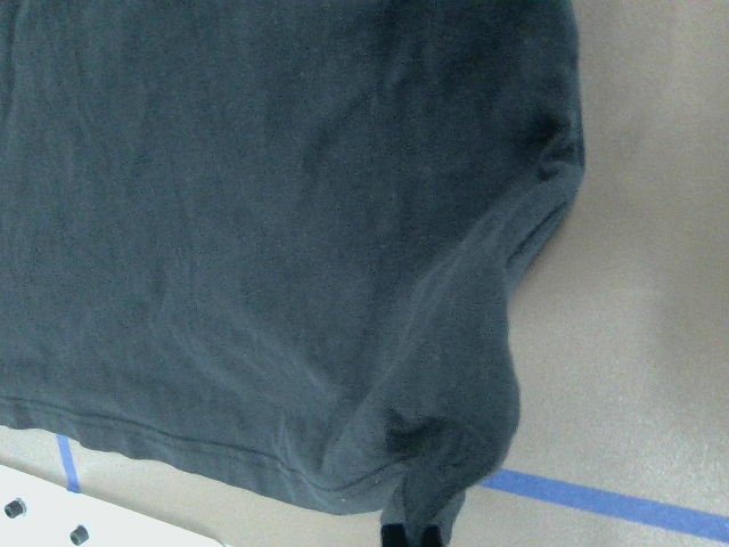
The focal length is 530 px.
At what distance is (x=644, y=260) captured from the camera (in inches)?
6.42

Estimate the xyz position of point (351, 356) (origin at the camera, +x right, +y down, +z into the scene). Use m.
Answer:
(-0.006, 0.034, 0.213)

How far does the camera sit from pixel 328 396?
0.728 ft

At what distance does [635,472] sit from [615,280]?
6.9cm

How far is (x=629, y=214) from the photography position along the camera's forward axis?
16.1cm

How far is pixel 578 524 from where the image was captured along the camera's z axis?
0.196 meters

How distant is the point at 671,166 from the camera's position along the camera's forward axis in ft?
0.504

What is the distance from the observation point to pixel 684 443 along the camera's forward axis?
0.567 feet

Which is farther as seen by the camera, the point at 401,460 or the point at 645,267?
the point at 401,460

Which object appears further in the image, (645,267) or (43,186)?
(43,186)

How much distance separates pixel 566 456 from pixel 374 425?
7.1cm

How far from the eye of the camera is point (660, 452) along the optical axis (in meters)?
0.177

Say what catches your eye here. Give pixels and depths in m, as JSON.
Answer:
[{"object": "cloth", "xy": [456, 455], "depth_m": 0.162}]

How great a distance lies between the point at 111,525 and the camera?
0.996 feet

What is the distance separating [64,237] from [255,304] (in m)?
0.118

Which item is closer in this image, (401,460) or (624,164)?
(624,164)

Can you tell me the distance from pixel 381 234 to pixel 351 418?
75mm

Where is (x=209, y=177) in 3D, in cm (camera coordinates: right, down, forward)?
(-6.6, -4.0, 22.0)
